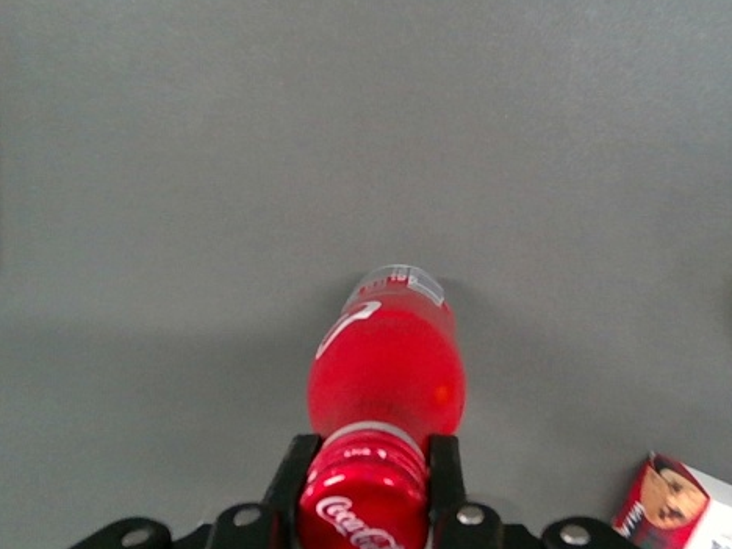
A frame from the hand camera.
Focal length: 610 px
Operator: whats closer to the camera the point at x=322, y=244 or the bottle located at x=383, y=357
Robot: the bottle located at x=383, y=357
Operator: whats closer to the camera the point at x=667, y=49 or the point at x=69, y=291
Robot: the point at x=667, y=49
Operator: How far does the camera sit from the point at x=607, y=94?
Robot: 308 mm
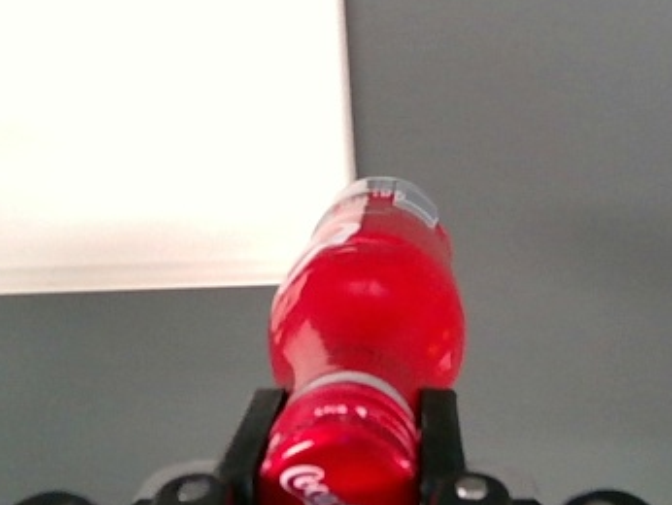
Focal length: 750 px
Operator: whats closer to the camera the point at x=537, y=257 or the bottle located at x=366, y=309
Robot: the bottle located at x=366, y=309
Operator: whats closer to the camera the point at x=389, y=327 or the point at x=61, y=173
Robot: the point at x=389, y=327
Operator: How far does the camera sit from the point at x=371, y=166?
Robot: 548 mm
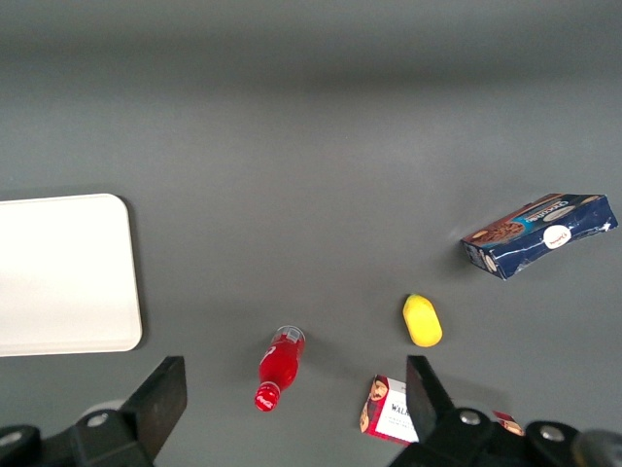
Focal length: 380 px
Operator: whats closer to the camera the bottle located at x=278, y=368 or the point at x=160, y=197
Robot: the bottle located at x=278, y=368
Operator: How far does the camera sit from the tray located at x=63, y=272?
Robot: 629 mm
